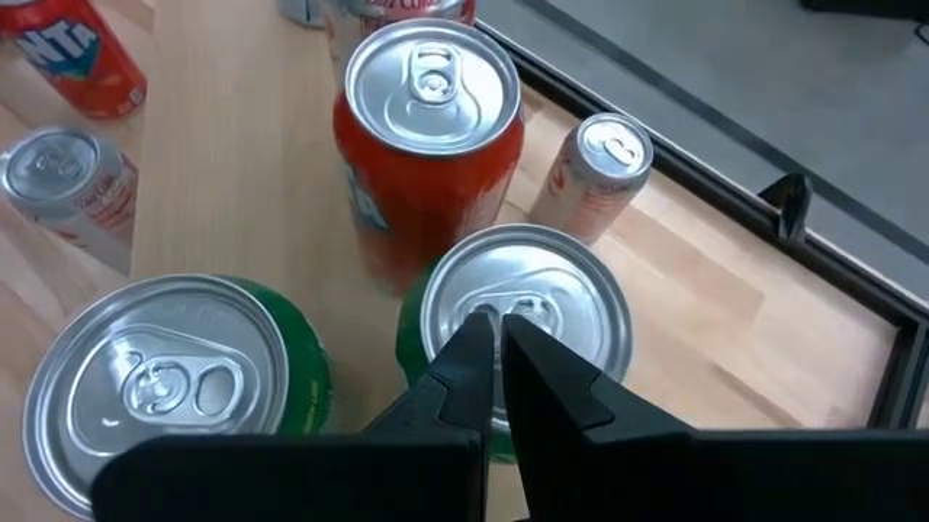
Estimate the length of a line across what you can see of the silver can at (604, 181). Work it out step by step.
Physical size ≈ 6.2 cm
Edges: (556, 157), (634, 196)
Apparent size = √((634 - 556)² + (196 - 157)²) = 87 px
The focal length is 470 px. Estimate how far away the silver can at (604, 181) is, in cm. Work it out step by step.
Distance = focal length × physical size / apparent size = 470 × 6.2 / 87 = 33.5 cm
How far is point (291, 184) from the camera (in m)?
0.262
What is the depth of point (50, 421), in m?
0.097
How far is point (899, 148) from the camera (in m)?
1.687
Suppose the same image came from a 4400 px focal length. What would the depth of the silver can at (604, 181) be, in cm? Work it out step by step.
Distance = focal length × physical size / apparent size = 4400 × 6.2 / 87 = 313.6 cm
